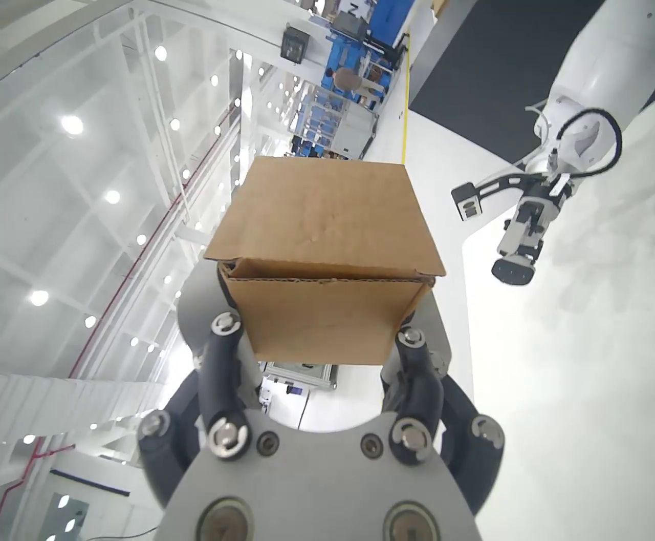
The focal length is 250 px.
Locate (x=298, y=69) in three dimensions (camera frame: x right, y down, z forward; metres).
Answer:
(-0.586, -5.712, 6.594)

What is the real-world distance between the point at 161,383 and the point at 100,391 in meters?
2.066

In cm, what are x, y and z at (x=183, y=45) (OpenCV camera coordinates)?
(-393.0, -658.9, 653.4)

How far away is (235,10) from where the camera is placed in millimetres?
5840

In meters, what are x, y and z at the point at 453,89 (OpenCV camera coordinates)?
(0.498, -0.686, 0.869)

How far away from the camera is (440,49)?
818 millimetres

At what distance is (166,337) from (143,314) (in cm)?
127.9

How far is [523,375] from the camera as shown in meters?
0.458

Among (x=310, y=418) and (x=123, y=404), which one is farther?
(x=123, y=404)

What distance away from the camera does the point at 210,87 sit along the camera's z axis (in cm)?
773.1

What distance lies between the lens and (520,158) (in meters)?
1.003

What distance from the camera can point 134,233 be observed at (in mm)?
6861

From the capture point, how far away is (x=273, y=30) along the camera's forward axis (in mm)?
6083

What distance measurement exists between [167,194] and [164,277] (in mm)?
2665

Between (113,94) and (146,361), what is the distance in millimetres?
7699

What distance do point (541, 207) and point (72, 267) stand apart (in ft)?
26.588

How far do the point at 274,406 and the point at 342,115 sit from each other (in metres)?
7.568

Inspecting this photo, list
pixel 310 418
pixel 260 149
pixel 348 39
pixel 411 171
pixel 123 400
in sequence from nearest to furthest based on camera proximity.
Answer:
pixel 411 171 < pixel 310 418 < pixel 348 39 < pixel 123 400 < pixel 260 149

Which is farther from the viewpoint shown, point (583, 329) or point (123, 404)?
point (123, 404)

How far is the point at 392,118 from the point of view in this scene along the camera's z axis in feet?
15.233

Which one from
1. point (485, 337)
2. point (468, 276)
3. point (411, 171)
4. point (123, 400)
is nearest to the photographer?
point (485, 337)

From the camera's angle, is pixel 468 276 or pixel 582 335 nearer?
pixel 582 335

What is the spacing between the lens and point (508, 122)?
906 mm
